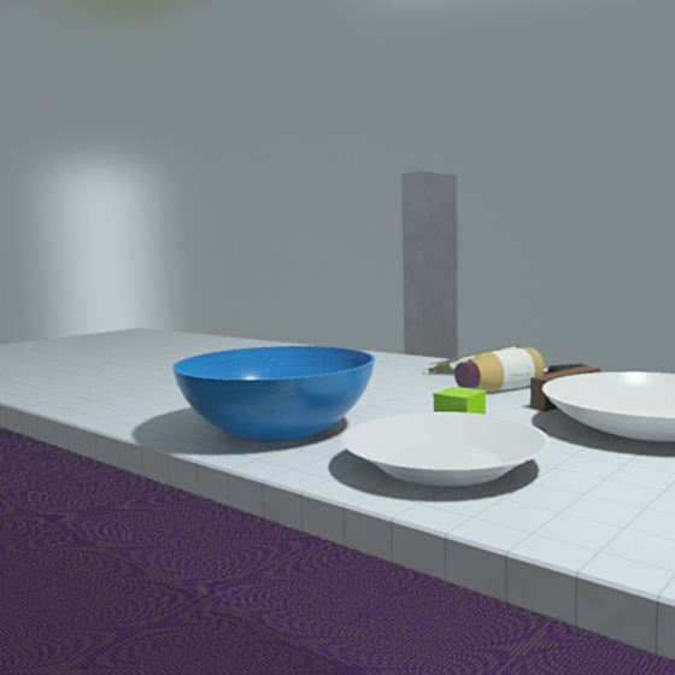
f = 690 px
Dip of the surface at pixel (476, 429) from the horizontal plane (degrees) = 32
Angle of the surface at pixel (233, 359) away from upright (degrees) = 14
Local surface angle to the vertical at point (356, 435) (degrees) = 58
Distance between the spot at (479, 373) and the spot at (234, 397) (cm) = 30.7
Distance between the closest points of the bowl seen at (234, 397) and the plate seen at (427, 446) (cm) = 2.5
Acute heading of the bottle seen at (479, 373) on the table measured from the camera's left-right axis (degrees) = 28
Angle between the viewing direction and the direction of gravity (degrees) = 82
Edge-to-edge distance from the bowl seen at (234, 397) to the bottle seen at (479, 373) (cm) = 13.7
